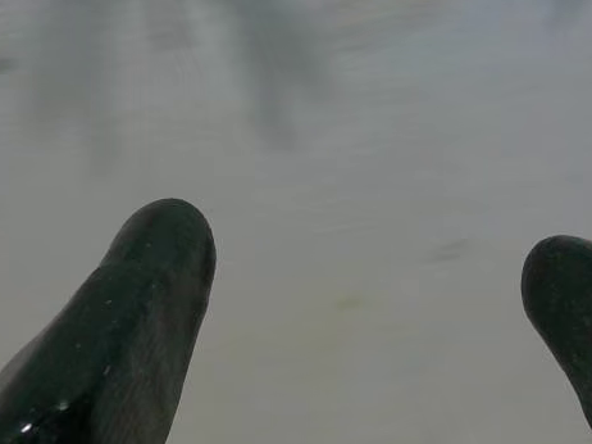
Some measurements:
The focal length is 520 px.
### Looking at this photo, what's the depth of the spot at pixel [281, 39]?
Maybe 226 mm.

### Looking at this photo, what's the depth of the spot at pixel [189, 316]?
Maybe 90 mm.

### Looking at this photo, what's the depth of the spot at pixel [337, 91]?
Maybe 243 mm.

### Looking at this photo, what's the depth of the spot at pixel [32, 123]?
Maybe 228 mm.

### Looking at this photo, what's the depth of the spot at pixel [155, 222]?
Maybe 92 mm.

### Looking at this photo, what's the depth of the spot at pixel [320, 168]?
Maybe 263 mm.

